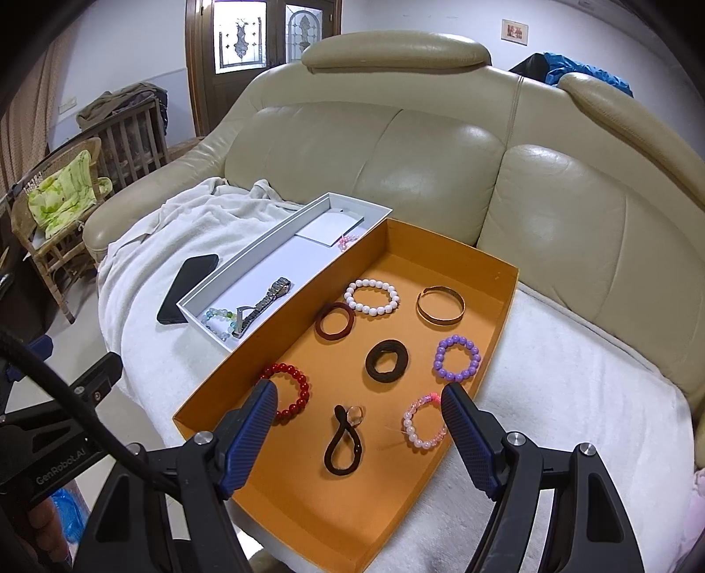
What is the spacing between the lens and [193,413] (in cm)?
20.4

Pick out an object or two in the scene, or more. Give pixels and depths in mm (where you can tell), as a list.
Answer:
- white box (247, 273): 380 mm
- orange tray (494, 282): 327 mm
- purple bead bracelet (456, 357)
- gold bangle (441, 305)
- red bead bracelet (289, 389)
- black hair tie (344, 441)

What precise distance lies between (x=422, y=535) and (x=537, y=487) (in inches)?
7.37

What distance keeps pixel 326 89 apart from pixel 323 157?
0.287m

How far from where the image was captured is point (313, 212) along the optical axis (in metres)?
0.460

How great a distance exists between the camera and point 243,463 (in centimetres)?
7.7

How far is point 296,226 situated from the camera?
439 millimetres

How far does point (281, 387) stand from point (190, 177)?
0.703m

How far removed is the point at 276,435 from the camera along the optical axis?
0.764ft

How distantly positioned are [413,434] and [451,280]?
0.224 m

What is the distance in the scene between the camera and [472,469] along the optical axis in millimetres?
79

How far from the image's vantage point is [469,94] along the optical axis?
414mm

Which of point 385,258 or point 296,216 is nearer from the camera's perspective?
point 385,258

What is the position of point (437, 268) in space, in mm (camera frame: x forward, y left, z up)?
(373, -114, 61)

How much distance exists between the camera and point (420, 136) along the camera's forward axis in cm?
43.4

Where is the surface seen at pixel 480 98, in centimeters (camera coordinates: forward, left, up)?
(40.7, -26.7, 46.1)

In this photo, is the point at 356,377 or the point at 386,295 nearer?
the point at 356,377

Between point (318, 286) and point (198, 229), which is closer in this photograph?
point (318, 286)
